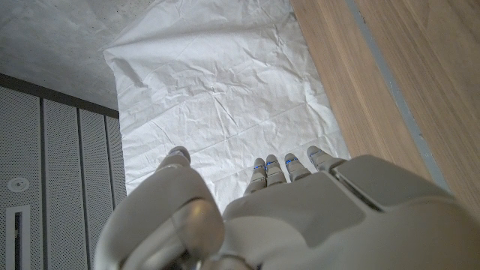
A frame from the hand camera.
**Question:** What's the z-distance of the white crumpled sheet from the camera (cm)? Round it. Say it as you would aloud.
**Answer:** sixty-two centimetres

